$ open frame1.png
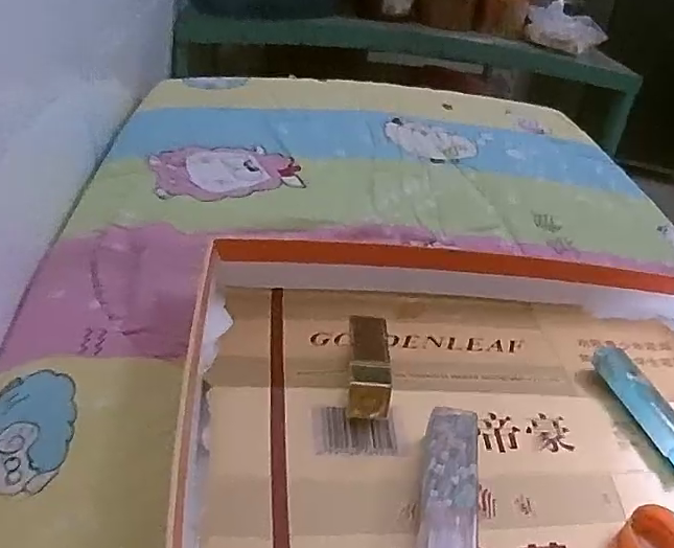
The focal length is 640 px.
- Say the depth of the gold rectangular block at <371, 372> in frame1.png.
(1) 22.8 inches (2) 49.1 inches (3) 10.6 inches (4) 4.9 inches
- (3)
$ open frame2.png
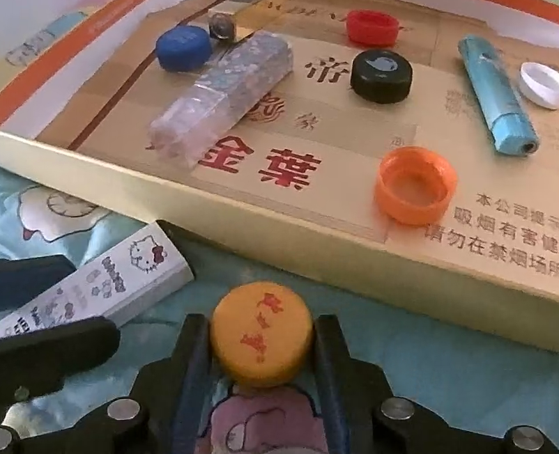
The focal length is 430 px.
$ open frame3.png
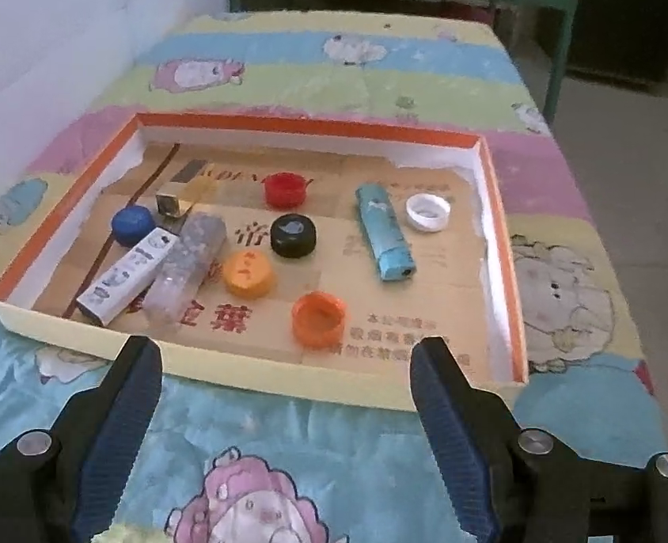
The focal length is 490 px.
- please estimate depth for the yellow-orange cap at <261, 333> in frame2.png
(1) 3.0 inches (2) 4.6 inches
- (2)
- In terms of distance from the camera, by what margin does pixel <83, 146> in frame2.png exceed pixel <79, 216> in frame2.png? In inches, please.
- 1.1 inches
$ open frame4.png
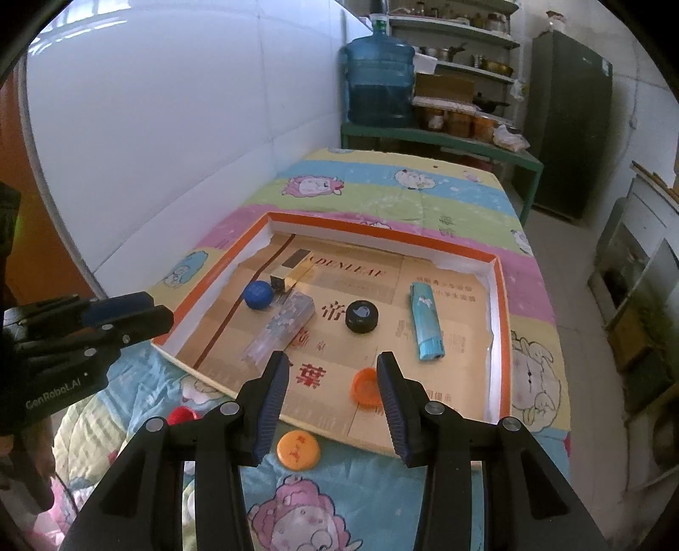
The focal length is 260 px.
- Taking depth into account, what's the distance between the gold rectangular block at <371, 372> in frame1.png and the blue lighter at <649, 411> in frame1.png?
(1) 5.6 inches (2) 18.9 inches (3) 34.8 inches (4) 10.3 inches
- (1)
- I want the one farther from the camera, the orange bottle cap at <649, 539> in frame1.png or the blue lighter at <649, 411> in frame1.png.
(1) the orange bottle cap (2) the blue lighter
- (2)
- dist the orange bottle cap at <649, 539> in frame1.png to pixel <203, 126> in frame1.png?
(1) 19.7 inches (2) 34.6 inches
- (1)
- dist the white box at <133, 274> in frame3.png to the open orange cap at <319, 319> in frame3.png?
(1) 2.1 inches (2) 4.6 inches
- (2)
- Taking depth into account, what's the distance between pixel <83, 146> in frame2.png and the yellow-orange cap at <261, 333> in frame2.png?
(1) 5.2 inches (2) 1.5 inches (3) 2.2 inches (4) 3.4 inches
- (1)
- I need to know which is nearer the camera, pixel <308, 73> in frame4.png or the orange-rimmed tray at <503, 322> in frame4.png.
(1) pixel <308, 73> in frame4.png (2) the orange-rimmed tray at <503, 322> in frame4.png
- (2)
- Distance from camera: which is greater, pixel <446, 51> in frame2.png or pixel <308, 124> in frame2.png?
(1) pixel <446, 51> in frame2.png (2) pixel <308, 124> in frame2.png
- (1)
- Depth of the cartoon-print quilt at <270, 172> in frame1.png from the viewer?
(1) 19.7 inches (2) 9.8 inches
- (1)
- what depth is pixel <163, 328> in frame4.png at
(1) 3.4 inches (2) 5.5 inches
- (2)
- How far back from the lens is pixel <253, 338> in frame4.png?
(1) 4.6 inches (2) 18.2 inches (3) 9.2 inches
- (3)
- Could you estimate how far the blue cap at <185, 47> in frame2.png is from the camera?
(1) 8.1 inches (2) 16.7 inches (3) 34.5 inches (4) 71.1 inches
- (1)
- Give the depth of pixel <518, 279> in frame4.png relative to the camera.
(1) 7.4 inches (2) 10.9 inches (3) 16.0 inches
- (2)
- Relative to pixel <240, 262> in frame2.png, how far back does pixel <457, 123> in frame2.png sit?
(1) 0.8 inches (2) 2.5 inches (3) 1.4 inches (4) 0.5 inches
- (3)
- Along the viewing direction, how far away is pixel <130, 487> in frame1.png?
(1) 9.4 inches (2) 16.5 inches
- (1)
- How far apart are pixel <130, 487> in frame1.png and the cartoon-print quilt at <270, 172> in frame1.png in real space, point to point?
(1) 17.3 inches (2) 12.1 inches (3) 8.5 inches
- (2)
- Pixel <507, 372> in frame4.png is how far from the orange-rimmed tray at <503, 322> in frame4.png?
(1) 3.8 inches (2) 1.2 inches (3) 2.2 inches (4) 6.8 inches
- (3)
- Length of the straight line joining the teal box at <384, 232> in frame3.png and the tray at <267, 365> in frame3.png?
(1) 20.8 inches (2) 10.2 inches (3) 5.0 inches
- (3)
